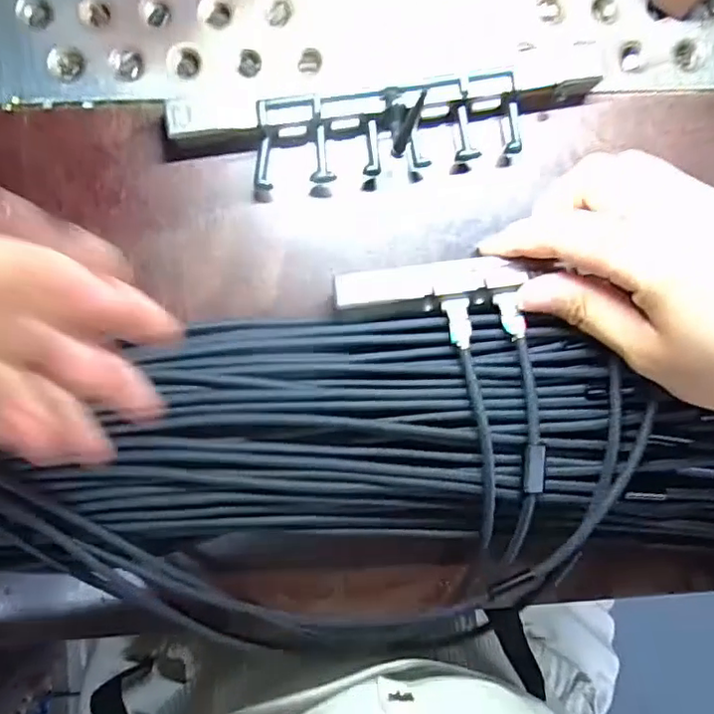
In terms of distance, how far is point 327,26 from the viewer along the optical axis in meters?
0.258

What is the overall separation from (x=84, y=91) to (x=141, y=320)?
0.127m

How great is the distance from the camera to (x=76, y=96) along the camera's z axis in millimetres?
252

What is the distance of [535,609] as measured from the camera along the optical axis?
0.451 metres

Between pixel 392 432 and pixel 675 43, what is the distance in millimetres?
215

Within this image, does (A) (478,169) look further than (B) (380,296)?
Yes

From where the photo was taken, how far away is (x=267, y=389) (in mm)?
242

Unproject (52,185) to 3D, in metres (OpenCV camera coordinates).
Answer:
(-0.128, -0.072, 0.250)

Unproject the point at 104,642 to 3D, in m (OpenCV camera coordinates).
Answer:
(-0.193, 0.219, 0.457)

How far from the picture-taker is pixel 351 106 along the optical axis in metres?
0.240

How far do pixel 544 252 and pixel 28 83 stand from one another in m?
0.223

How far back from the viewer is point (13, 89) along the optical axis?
0.248 meters

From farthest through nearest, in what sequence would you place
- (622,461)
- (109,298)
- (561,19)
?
1. (561,19)
2. (622,461)
3. (109,298)

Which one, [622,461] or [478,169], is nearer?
[622,461]

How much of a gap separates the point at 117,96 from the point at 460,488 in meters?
0.218

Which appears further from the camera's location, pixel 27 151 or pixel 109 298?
pixel 27 151

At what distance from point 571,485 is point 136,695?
34.8cm

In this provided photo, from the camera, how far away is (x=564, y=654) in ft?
1.454

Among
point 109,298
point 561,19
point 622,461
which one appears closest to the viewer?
point 109,298

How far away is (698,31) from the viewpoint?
0.880 ft

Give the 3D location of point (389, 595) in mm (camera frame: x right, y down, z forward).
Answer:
(15, 108, 270)

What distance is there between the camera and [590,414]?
245 mm
